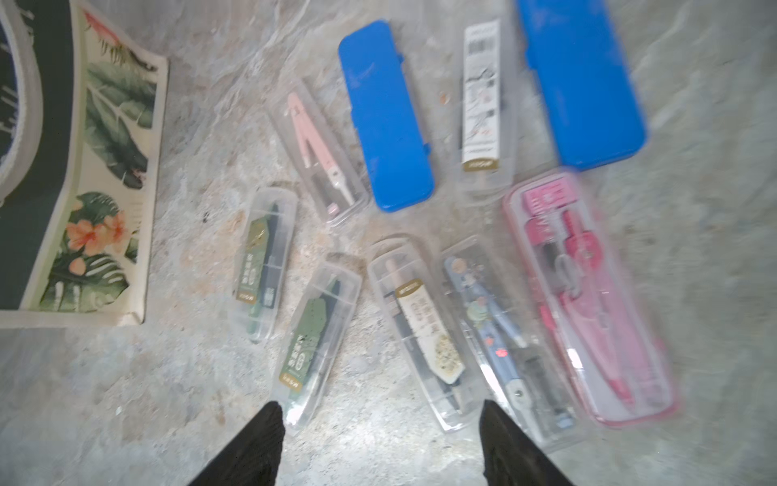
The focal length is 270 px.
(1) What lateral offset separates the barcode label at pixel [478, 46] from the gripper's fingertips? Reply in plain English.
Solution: Measured sideways from the fingers, the position of the barcode label at pixel [478, 46] is 0.080 m right.
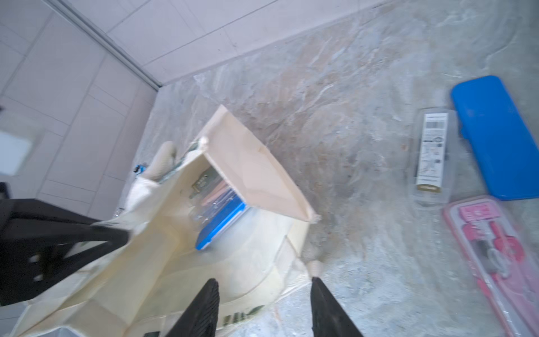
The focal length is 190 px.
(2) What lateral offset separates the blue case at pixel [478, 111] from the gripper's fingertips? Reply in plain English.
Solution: Measured sideways from the fingers, the position of the blue case at pixel [478, 111] is 0.296 m right.
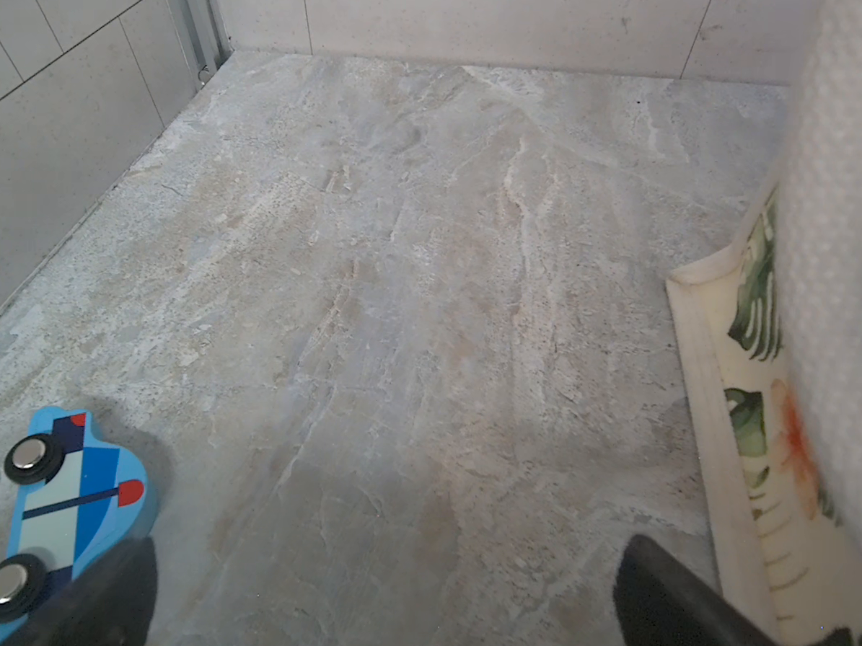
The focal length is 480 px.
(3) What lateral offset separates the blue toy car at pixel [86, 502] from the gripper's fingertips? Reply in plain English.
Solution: Measured sideways from the fingers, the position of the blue toy car at pixel [86, 502] is 0.098 m left.
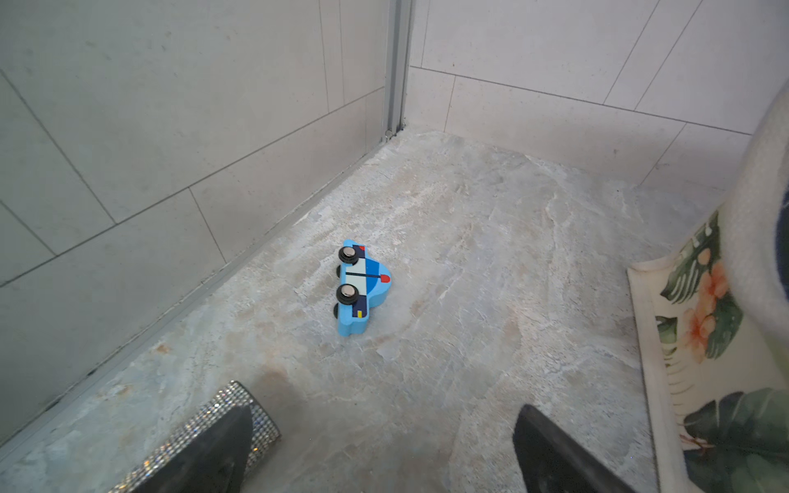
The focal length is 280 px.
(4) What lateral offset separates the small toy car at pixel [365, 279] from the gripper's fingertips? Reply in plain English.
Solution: Measured sideways from the fingers, the position of the small toy car at pixel [365, 279] is 0.014 m left.
